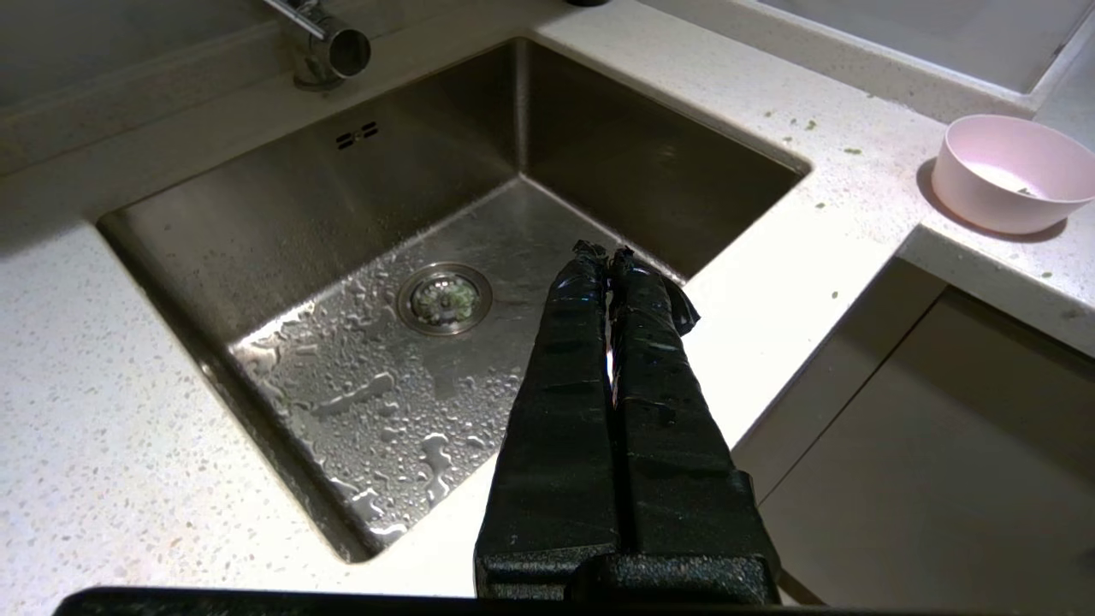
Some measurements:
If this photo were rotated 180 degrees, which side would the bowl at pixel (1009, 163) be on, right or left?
left
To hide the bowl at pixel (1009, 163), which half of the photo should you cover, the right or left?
right
